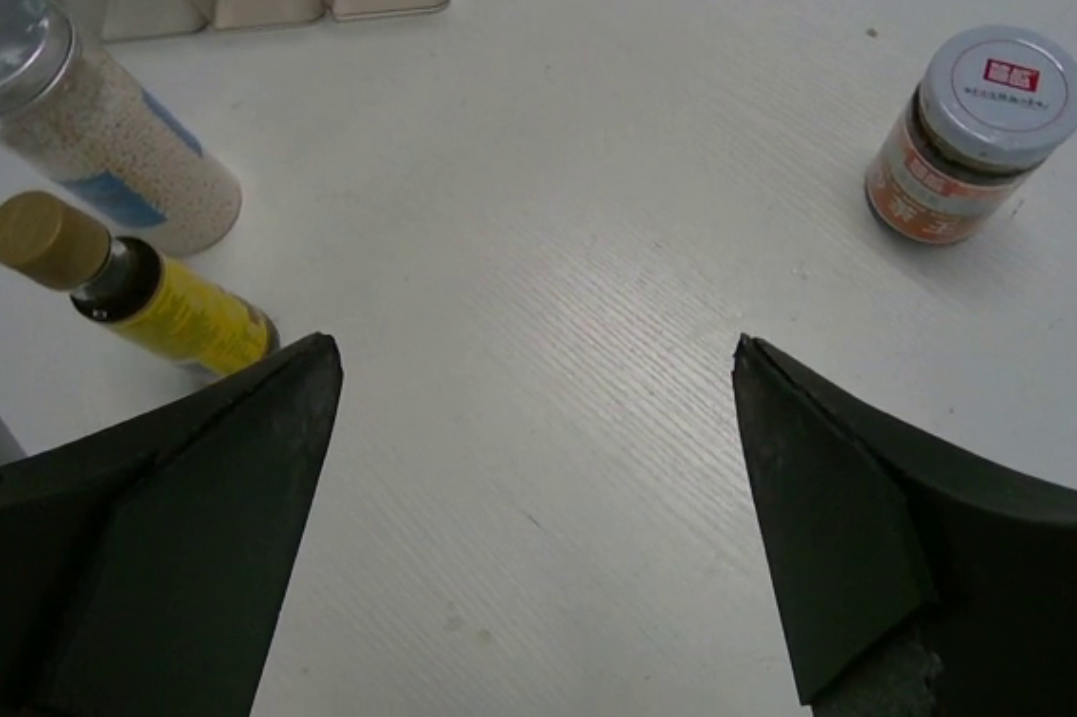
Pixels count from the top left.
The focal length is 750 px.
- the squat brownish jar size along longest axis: 4.0 in.
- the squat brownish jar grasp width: 2.3 in.
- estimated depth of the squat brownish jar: 11.5 in.
